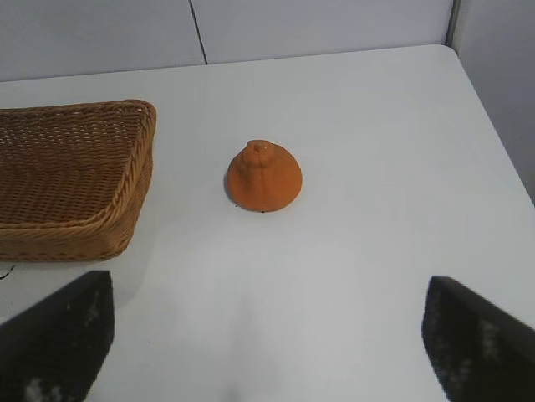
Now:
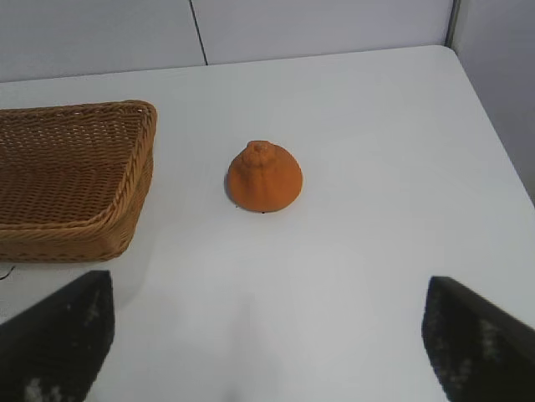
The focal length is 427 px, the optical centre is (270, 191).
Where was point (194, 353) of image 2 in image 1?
[191, 339]
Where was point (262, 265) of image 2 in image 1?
[261, 252]
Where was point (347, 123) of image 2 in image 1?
[348, 109]
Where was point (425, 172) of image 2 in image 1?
[428, 158]
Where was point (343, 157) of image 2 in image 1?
[344, 142]
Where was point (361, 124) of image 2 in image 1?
[362, 110]
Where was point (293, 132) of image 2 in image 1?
[293, 118]
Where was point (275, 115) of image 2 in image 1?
[275, 101]
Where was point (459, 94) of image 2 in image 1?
[462, 79]
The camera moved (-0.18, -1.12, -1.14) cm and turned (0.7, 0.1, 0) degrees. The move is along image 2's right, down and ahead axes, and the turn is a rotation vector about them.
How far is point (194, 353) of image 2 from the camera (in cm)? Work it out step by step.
Match in image 1: (191, 339)
Lens distortion: small
Without the rotation = (191, 339) rotated by (-0.7, -0.1, 0) degrees = (190, 345)
Disparity in y = 345 - 353 = -8 px, too small to triangulate
Estimated depth: about 42.5 cm
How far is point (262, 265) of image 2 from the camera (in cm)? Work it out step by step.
Match in image 1: (261, 252)
Lens distortion: small
Without the rotation = (261, 252) rotated by (-0.7, -0.1, 0) degrees = (260, 257)
Disparity in y = 257 - 265 = -8 px, too small to triangulate
Estimated depth: about 49.0 cm
